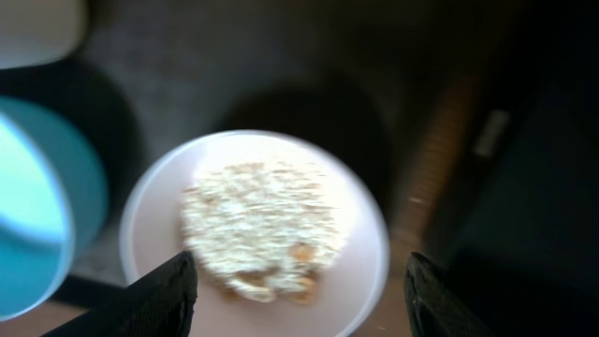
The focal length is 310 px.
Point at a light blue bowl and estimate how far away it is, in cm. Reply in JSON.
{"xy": [52, 179], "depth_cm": 13.2}
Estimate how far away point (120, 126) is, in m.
0.17
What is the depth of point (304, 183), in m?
0.17
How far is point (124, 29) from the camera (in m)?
0.16
